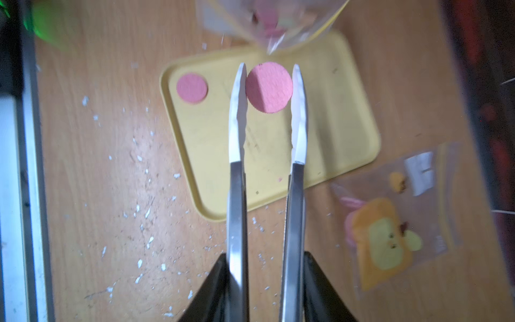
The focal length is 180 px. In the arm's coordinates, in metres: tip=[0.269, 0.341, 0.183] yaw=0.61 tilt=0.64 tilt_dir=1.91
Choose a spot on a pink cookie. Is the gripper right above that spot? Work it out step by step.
Pink cookie: at (268, 87)
Going straight down, the gripper lands at: (237, 215)
Gap right in the image ≈ 0.007 m
Gap up in the image ≈ 0.101 m
Image right, in the arm's axes = (cos(yaw), sin(yaw)) = (cos(0.61), sin(0.61)) = (0.820, 0.573)
Image up, in the arm's axes = (-sin(yaw), cos(yaw)) = (-0.573, 0.820)
Move = gap right · image right + gap up · image up = 0.007 · (0.820, 0.573) + 0.101 · (-0.573, 0.820) = (-0.052, 0.087) m
New position = tip + move = (0.269, 0.341) + (-0.052, 0.087) = (0.217, 0.428) m
Distance to move = √((-0.052)² + 0.087²) = 0.101 m
Lined up (within 0.02 m)? 0.101 ≥ 0.02, so no
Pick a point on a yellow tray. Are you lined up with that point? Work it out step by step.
Yellow tray: at (334, 125)
Going straight down, the gripper lands at: (237, 215)
Gap right in the image ≈ 0.156 m
Gap up in the image ≈ 0.135 m
Image right, in the arm's axes = (cos(yaw), sin(yaw)) = (cos(0.61), sin(0.61)) = (0.820, 0.573)
Image up, in the arm's axes = (-sin(yaw), cos(yaw)) = (-0.573, 0.820)
Move = gap right · image right + gap up · image up = 0.156 · (0.820, 0.573) + 0.135 · (-0.573, 0.820) = (0.051, 0.200) m
New position = tip + move = (0.269, 0.341) + (0.051, 0.200) = (0.320, 0.541) m
Distance to move = √(0.051² + 0.200²) = 0.206 m
Lined up (within 0.02 m)? 0.206 ≥ 0.02, so no
